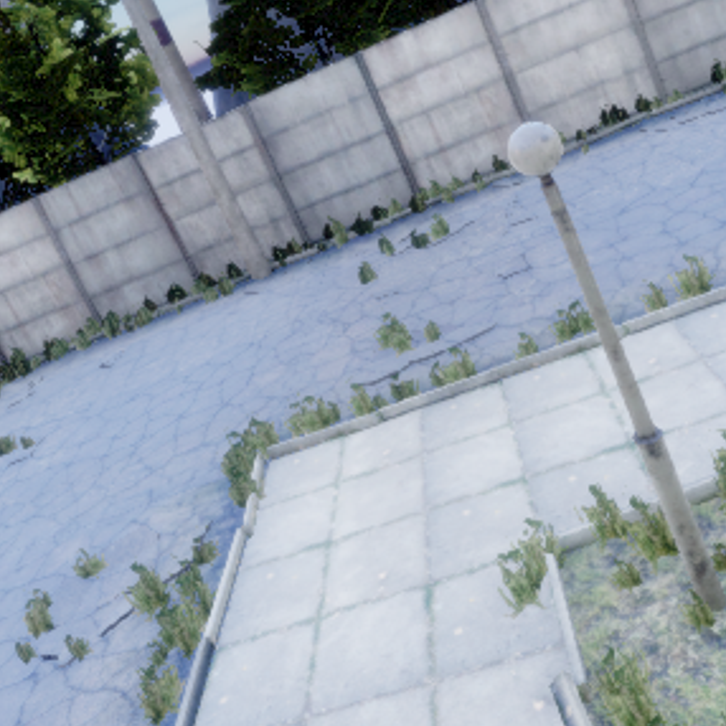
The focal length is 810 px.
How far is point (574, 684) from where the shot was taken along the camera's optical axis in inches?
231

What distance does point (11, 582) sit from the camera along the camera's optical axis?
34.3 ft

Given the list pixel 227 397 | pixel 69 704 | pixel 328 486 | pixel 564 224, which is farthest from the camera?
pixel 227 397

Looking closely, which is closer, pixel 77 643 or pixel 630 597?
pixel 630 597

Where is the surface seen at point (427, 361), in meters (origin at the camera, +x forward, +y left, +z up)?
(11.02, -0.84, 0.11)

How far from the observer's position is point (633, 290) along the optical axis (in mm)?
10359

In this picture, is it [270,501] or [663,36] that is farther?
[663,36]

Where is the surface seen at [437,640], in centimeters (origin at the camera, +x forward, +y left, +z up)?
(669, -54, -201)

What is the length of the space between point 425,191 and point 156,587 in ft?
39.8

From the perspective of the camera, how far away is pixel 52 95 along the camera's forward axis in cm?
1774

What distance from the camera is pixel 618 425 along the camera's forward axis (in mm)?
8085

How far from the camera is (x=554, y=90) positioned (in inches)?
691

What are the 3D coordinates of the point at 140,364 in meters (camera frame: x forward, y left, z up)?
(16.47, 4.50, 0.08)

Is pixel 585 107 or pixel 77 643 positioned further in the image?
pixel 585 107

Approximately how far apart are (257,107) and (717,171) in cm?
1001

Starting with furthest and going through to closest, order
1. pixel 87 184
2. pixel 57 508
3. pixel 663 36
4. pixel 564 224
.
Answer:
pixel 87 184 → pixel 663 36 → pixel 57 508 → pixel 564 224

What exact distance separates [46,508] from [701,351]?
352 inches

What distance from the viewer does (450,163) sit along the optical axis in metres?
18.4

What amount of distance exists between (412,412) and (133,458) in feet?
15.4

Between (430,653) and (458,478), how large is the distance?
6.95 ft

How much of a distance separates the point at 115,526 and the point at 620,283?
281 inches

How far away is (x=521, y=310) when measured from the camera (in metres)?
11.2

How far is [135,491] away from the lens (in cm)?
1127
